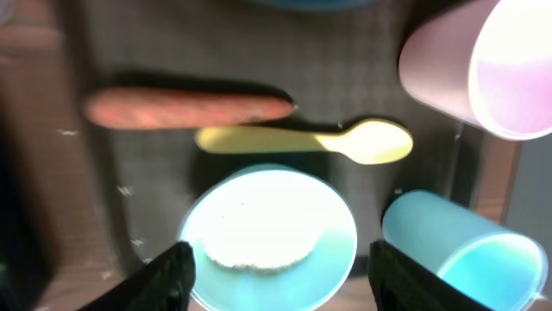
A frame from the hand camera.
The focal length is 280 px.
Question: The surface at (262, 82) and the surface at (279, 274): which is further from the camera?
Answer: It's the surface at (279, 274).

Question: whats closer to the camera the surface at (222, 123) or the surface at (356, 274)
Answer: The surface at (222, 123).

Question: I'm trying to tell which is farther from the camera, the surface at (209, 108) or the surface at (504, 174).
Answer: That's the surface at (504, 174).

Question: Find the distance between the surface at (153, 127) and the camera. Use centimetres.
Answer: Depth: 17.8 centimeters.

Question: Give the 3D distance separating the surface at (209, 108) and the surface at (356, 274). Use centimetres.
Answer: Around 20.1 centimeters.

